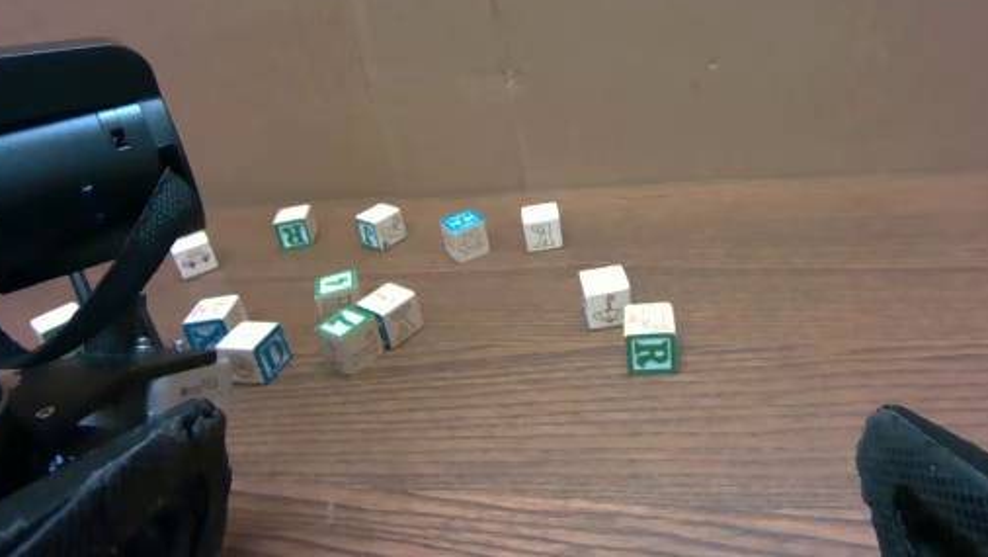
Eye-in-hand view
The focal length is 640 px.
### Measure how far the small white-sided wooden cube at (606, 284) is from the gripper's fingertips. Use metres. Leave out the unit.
0.332

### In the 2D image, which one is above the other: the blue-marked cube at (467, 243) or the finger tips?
the blue-marked cube at (467, 243)

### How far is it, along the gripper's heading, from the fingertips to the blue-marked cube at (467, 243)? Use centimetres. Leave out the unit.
40.3

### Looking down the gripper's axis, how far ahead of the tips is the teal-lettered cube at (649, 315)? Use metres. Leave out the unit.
0.251

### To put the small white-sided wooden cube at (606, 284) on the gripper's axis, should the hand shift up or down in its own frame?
down

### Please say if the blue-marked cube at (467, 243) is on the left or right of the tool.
left

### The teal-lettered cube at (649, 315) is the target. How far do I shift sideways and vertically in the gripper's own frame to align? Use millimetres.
right by 53; down by 152

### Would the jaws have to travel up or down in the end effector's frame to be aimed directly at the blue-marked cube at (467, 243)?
down

